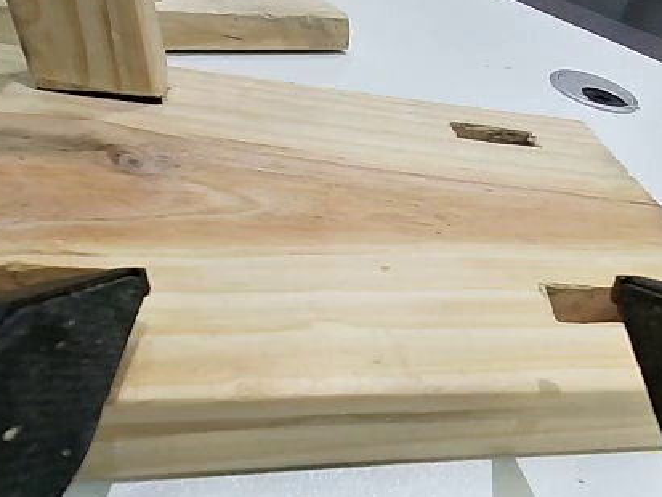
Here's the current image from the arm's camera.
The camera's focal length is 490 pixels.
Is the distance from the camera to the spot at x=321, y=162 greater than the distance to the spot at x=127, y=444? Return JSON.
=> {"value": true}
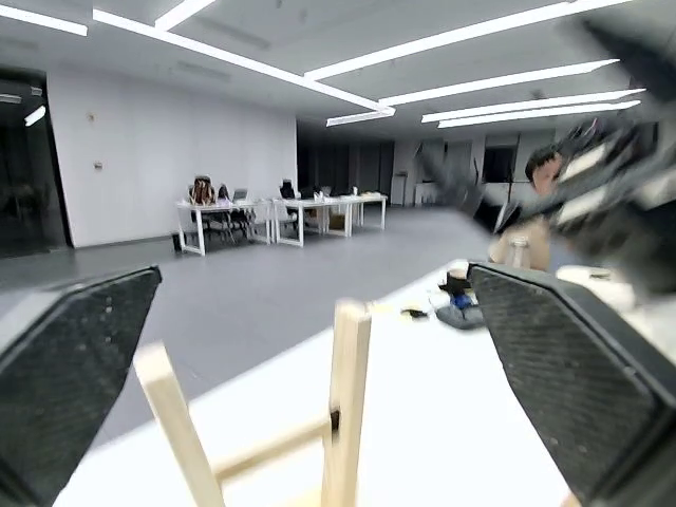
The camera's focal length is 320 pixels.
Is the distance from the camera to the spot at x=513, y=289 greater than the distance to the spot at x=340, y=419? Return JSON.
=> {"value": false}
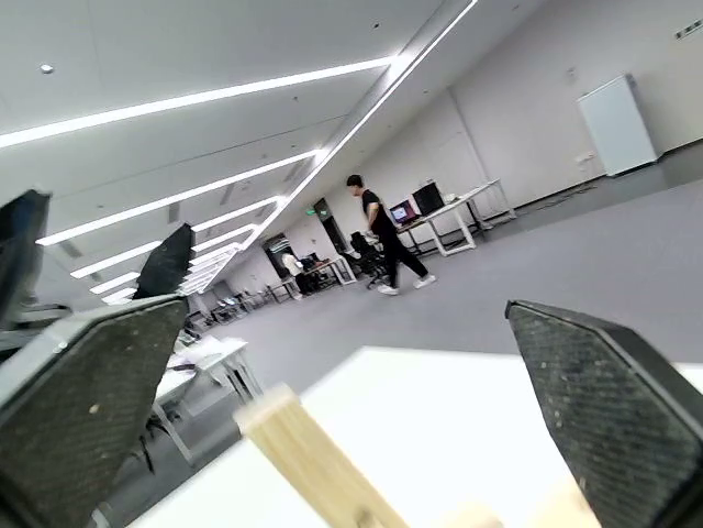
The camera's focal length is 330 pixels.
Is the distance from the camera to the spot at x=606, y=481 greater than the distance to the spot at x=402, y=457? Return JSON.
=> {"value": false}
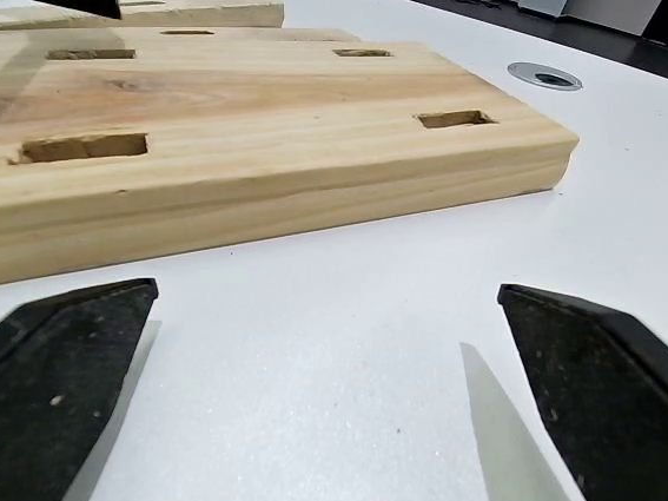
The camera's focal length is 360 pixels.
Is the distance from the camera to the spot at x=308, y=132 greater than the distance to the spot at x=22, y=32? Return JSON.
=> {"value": false}
